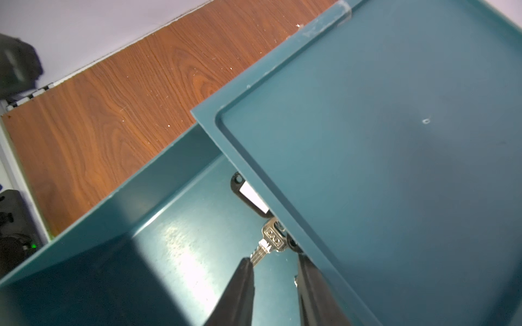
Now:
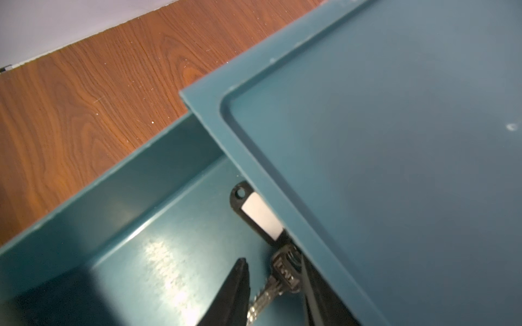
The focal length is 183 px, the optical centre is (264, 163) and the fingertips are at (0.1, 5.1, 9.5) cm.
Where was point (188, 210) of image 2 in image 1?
[199, 193]
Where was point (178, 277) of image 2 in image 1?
[194, 241]
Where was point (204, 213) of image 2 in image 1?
[211, 195]
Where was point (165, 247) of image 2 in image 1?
[184, 220]
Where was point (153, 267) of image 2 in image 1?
[176, 234]
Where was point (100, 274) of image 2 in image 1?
[139, 239]
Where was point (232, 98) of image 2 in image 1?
[223, 112]
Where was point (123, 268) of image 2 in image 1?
[155, 235]
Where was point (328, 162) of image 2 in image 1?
[296, 156]
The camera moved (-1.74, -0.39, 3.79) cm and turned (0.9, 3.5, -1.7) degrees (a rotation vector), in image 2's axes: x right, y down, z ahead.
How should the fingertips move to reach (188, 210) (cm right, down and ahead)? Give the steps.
In image 1: (199, 193)
Lens distortion: small
Corrected for the turn = (199, 193) rotated by (-0.9, -3.5, 1.7) degrees = (185, 195)
Parallax in y = 195 - 210 = -15 px
Pixels from centre = 195 - 163 = 32 px
Depth = (focal length * move down - pixels from centre * move ahead) / parallax = (183 * (-0.39) - 32 * 3.79) / (-15) = (-71.37 - 121.28) / (-15) = -192.65 / (-15) = 12.8 cm
Right of the camera ~ -5.3 cm
Down from the camera ~ 3.1 cm
Offset = (right, down, depth) - fingertips = (-5.3, 3.1, 12.8) - (0.1, 5.1, 9.5) = (-5.4, -2.0, 3.3) cm
Would closing now pinch that exact spot? no
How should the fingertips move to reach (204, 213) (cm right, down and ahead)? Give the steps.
In image 1: (211, 195)
Lens distortion: small
Corrected for the turn = (211, 195) rotated by (-0.9, -3.5, 1.7) degrees = (197, 197)
Parallax in y = 197 - 213 = -16 px
Pixels from centre = 197 - 163 = 34 px
Depth = (focal length * move down - pixels from centre * move ahead) / parallax = (183 * (-0.39) - 34 * 3.79) / (-16) = (-71.37 - 128.86) / (-16) = -200.23 / (-16) = 12.5 cm
Right of the camera ~ -4.1 cm
Down from the camera ~ 3.2 cm
Offset = (right, down, depth) - fingertips = (-4.1, 3.2, 12.5) - (0.1, 5.1, 9.5) = (-4.2, -1.9, 3.0) cm
Would closing now pinch that exact spot? no
